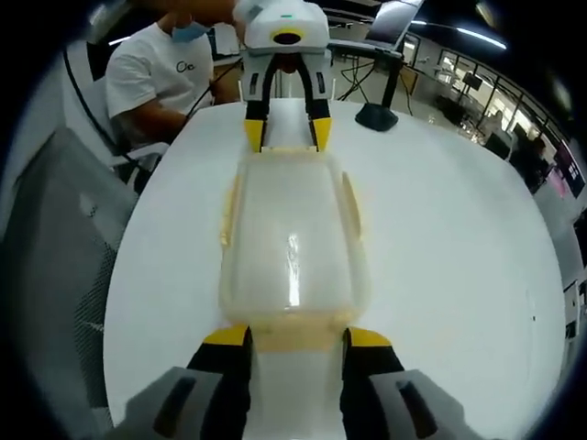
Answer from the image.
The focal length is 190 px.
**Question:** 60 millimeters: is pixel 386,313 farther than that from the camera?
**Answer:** yes

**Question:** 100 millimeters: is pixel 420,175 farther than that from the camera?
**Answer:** yes

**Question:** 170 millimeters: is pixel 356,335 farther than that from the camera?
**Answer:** no

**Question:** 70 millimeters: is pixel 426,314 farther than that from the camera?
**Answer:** yes

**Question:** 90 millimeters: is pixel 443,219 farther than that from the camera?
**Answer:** yes

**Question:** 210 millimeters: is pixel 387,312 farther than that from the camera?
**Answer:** no

